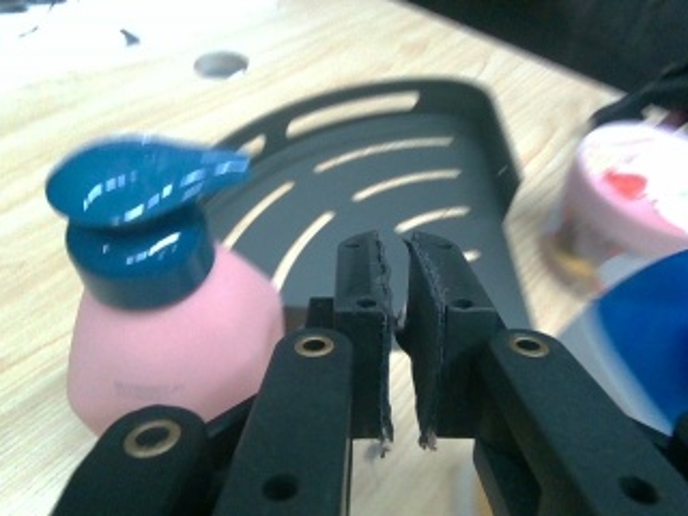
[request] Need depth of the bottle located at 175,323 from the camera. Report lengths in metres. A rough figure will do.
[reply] 0.14 m
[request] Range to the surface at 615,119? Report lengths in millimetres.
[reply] 377 mm
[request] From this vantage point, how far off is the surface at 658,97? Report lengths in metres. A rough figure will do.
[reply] 0.35 m
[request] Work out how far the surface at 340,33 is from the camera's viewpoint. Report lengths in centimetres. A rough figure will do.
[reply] 50 cm
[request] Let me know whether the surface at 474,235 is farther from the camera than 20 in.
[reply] No
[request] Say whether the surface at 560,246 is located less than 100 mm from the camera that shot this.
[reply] No
